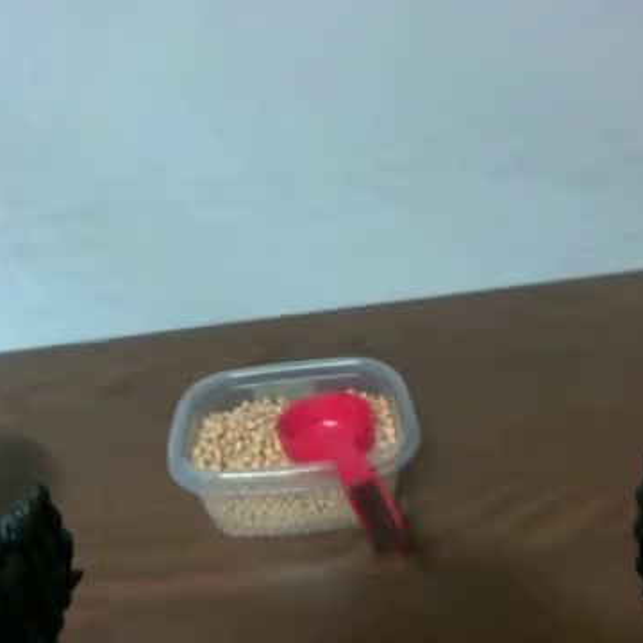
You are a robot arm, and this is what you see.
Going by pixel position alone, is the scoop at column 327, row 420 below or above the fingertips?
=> Above.
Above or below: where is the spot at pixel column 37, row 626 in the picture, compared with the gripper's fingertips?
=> Below.
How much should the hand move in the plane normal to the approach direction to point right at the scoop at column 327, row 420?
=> Left 0.5 cm / down 16.3 cm.
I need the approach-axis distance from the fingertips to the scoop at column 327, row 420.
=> 26.8 cm.
